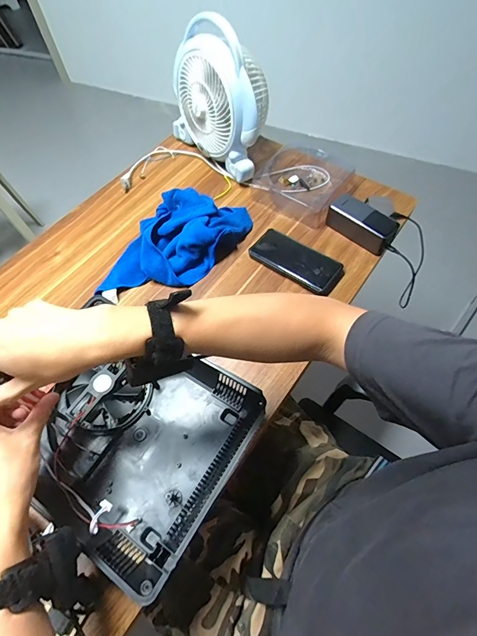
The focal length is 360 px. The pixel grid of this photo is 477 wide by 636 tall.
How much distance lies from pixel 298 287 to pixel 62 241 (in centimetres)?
48.3

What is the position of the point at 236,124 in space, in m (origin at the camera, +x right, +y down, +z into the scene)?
(-0.004, -0.388, 0.718)

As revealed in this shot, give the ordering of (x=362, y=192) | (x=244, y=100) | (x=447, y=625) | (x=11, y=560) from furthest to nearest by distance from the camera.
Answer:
(x=362, y=192)
(x=244, y=100)
(x=11, y=560)
(x=447, y=625)

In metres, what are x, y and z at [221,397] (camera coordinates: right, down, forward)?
(-0.025, 0.119, 0.537)

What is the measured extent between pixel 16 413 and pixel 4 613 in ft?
0.626

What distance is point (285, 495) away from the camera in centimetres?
64.2

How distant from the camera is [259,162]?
0.868 m

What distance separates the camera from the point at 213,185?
2.639 ft

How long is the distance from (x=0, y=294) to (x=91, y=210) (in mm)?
250

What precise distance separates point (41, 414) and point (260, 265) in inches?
17.02

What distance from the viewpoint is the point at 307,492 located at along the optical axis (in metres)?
0.622

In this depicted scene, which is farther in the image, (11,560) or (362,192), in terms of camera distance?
(362,192)

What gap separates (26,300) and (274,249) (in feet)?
1.537

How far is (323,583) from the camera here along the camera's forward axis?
1.301ft

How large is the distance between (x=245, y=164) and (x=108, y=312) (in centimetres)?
55.6

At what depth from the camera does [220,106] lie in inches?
28.43

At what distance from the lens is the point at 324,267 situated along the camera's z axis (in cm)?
64.6

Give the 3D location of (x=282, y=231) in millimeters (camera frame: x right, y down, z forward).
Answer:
(88, -173, 718)

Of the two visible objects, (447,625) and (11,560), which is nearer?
(447,625)

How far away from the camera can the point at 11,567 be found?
312 mm

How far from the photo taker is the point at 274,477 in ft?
2.235

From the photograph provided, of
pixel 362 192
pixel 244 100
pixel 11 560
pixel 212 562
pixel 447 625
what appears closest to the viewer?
pixel 447 625

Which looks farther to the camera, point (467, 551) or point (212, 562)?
point (212, 562)
